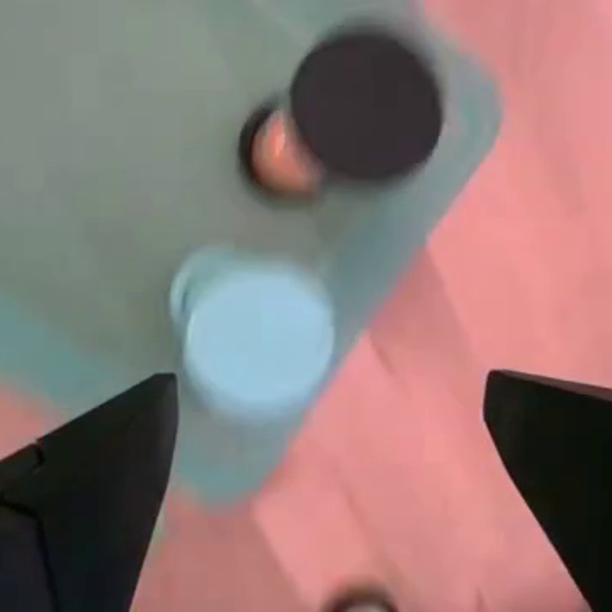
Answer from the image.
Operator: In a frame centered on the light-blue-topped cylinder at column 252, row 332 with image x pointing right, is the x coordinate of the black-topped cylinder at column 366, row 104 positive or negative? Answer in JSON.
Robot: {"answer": "positive"}
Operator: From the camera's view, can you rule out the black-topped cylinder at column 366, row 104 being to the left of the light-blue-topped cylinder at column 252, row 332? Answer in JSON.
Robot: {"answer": "yes"}
